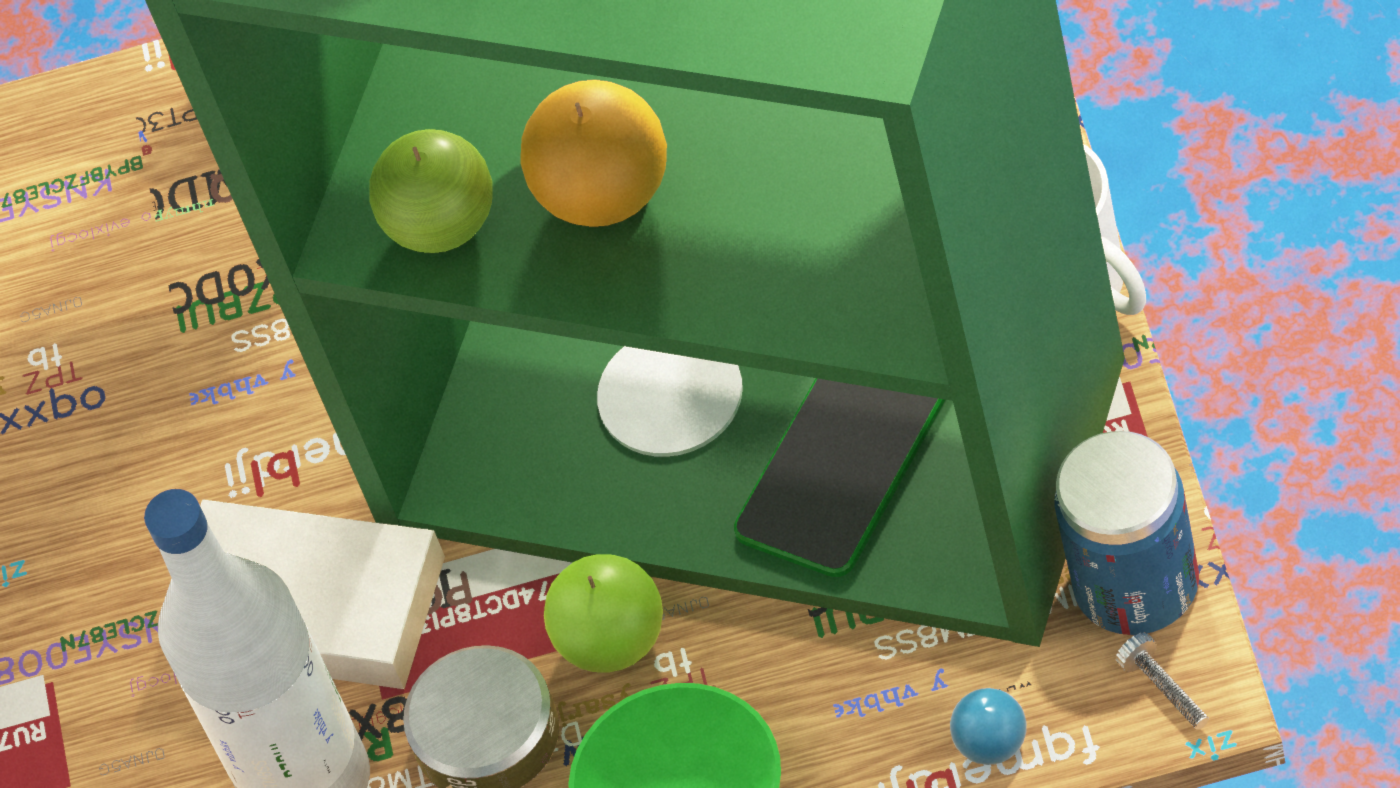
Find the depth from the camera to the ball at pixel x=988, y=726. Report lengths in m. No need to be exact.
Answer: About 2.9 meters
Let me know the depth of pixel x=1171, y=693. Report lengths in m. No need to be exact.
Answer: About 2.9 meters
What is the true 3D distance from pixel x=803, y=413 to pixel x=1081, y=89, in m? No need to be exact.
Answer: About 1.2 meters
